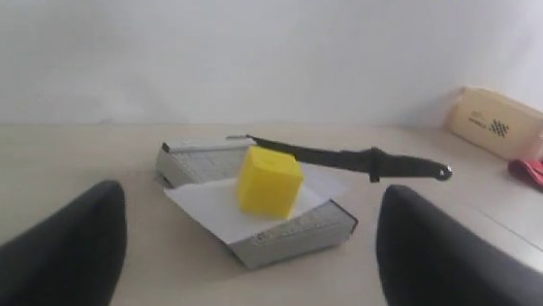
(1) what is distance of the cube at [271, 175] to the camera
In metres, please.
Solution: About 0.542 metres.
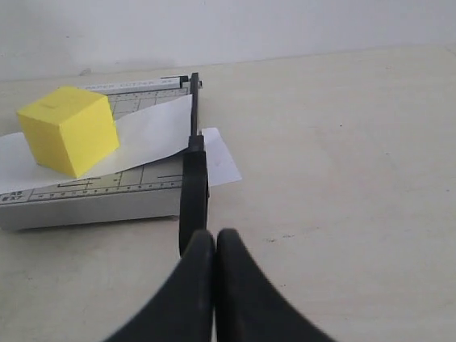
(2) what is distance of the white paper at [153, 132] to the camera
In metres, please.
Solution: About 0.436 metres.
